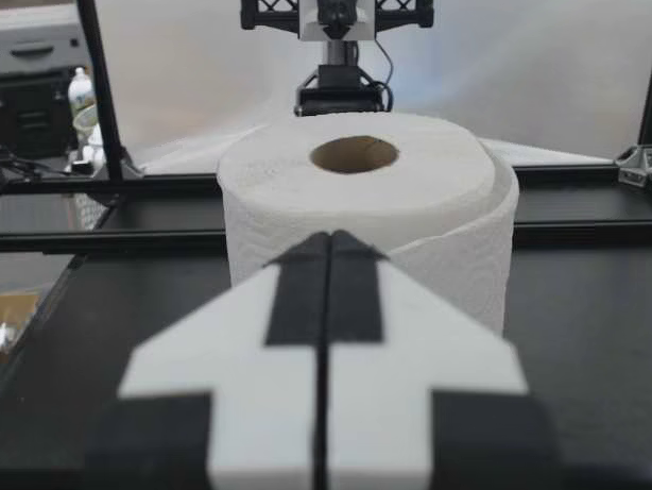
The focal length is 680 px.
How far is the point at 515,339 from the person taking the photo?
64.3 cm

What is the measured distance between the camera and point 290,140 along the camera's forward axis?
0.339 metres

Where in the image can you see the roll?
(361,196)

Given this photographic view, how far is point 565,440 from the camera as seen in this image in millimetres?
524

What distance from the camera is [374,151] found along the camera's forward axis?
343 millimetres

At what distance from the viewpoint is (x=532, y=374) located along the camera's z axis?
1.953 feet

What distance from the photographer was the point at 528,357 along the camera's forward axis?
617mm

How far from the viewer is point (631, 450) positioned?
51.5 cm

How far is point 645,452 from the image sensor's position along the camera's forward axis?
1.682 feet
